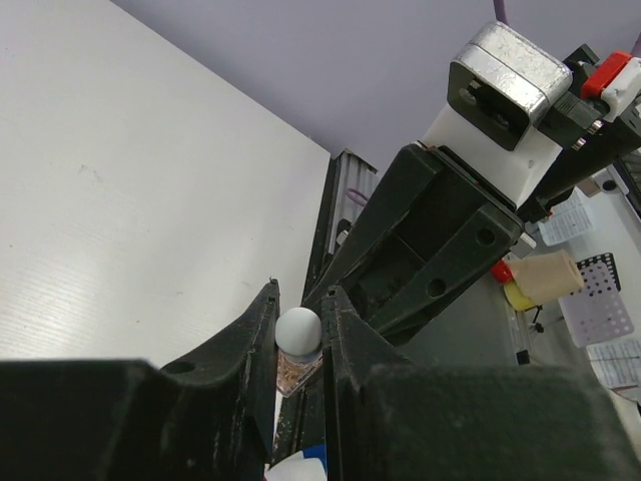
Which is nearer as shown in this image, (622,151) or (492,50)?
(492,50)

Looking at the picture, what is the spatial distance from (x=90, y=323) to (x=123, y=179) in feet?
0.632

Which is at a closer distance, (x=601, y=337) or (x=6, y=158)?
(x=6, y=158)

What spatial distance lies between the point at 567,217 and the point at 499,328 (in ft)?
6.930

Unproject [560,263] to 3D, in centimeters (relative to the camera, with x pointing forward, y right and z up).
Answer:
(88.2, 53.8, -4.0)

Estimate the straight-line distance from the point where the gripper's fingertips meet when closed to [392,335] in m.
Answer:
0.075

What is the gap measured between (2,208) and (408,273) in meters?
0.413

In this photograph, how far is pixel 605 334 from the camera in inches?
77.68

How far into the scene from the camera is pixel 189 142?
595 millimetres

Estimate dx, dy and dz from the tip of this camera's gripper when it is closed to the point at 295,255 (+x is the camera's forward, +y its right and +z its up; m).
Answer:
(0.462, -0.036, 0.004)

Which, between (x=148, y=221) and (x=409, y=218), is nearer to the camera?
(x=409, y=218)

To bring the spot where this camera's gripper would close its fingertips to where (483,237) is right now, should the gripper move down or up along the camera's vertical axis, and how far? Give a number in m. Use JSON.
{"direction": "up", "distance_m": 0.022}

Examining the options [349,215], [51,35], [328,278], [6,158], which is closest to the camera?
[328,278]

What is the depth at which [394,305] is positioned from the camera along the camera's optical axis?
0.188 metres

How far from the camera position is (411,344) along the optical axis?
66.2 centimetres

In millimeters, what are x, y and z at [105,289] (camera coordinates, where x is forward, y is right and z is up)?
(414, -231, -46)

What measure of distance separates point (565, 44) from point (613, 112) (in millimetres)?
646

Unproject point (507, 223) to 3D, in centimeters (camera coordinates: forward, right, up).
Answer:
(17.2, 8.1, 0.9)

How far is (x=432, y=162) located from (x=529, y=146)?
0.043m

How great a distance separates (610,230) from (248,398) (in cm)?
293.9

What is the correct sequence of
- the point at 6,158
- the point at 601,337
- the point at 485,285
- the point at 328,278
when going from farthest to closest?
1. the point at 601,337
2. the point at 485,285
3. the point at 6,158
4. the point at 328,278

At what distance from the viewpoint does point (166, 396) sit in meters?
0.038

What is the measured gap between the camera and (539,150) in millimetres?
175

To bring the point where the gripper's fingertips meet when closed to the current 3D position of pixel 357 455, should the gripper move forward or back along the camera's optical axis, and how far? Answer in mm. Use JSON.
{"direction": "back", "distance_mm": 97}

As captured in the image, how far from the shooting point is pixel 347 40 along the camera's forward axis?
2.239 ft

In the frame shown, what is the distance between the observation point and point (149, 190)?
1.666 ft

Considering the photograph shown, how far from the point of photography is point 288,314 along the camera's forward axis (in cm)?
12.3
